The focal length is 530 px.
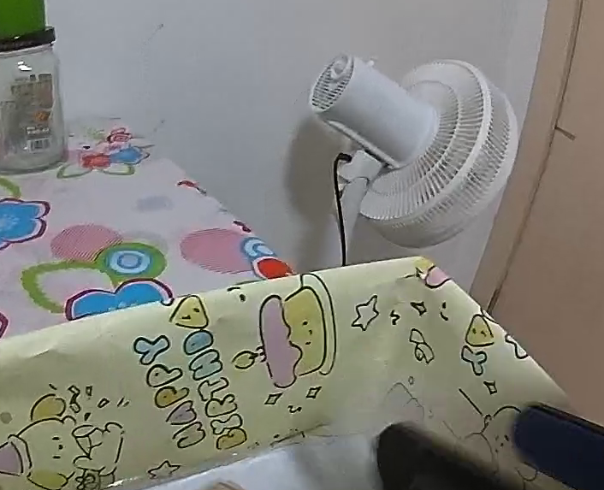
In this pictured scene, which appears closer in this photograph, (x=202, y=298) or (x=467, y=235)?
(x=202, y=298)

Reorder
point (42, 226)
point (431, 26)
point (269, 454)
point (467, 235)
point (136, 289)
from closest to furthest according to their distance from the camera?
point (269, 454) < point (136, 289) < point (42, 226) < point (431, 26) < point (467, 235)

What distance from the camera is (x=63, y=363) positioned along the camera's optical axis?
0.141m

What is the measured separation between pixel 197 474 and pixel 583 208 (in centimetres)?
106.1

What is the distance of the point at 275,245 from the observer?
92.5 centimetres

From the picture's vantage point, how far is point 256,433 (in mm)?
200

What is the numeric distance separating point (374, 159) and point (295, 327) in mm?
567

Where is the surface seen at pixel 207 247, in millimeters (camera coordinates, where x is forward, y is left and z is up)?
(382, 68, -2)

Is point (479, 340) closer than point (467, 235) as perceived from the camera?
Yes

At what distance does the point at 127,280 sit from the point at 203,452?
0.172m

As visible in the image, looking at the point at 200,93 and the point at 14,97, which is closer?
the point at 14,97

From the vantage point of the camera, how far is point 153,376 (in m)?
0.161

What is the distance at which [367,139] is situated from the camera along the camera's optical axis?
697 mm

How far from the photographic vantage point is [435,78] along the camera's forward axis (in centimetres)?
73.1

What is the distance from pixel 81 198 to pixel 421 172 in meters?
0.440

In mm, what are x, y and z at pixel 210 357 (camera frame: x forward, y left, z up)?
(173, 31, -38)

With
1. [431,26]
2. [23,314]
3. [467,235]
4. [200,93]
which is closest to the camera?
[23,314]

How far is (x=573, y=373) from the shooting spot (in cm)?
106.8

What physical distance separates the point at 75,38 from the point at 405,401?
0.562 m

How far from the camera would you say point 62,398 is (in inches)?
5.77

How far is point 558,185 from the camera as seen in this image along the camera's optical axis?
1.061 metres

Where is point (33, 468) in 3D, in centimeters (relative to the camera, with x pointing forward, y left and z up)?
(15.1, 9.0, -7.5)

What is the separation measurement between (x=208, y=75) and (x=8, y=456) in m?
0.630
